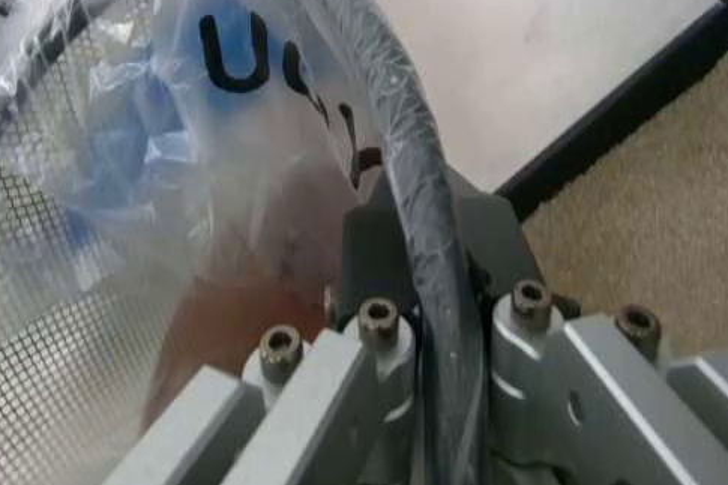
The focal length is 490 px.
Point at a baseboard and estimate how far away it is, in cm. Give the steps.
Location: (694, 51)
Opposite edges: (614, 90), (642, 122)
Size in the image = √((642 − 614)² + (122 − 90)²) = 43 px
Real size ≈ 4.5 cm
Depth = focal length × real size ÷ size in the image = 490 × 4.5 ÷ 43 = 51.3 cm
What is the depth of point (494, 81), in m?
0.478
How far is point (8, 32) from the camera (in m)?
0.349
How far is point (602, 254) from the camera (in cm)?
48.9
